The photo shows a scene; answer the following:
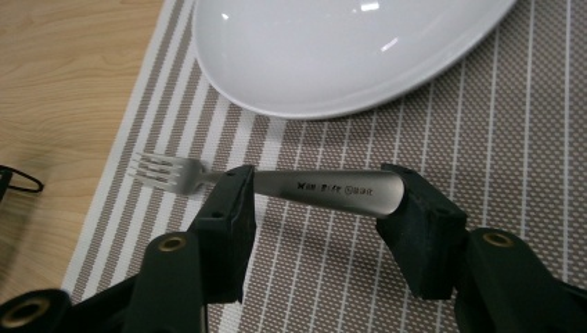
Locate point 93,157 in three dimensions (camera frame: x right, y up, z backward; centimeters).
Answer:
(-16.2, 0.8, -24.3)

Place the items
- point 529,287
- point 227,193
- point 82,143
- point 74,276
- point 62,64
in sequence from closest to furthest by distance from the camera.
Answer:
point 529,287 → point 227,193 → point 74,276 → point 82,143 → point 62,64

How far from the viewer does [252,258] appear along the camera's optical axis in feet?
0.52

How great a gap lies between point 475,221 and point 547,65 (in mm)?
75

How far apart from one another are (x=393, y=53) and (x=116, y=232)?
21.0 cm

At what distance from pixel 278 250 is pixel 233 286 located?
0.260 feet

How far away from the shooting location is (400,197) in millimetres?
84

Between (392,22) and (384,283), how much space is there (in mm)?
134

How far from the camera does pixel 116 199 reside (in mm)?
217

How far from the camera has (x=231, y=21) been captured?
0.21m

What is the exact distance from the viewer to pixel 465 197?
12.8 cm

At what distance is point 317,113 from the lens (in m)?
0.15

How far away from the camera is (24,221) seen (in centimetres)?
25.7

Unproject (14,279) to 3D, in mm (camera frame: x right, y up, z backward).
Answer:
(-222, -89, -239)

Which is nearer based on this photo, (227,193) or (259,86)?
(227,193)

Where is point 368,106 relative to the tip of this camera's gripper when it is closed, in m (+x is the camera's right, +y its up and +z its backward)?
(0.026, 0.036, -0.025)

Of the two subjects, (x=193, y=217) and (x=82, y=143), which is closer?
(x=193, y=217)

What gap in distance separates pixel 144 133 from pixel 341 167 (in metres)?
0.16

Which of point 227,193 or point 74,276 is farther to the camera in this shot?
point 74,276

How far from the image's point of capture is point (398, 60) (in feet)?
0.50

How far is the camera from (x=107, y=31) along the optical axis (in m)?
0.29

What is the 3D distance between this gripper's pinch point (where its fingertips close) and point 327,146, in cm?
5.3

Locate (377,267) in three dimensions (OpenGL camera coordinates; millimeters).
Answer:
(38, -44, -134)

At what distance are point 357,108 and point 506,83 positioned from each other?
0.219 feet

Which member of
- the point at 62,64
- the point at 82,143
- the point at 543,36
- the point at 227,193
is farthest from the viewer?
the point at 62,64

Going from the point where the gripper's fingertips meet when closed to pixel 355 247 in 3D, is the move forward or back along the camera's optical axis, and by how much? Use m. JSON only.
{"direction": "forward", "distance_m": 0.028}

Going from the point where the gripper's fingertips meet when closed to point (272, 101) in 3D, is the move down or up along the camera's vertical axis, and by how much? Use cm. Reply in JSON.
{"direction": "up", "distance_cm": 4.4}
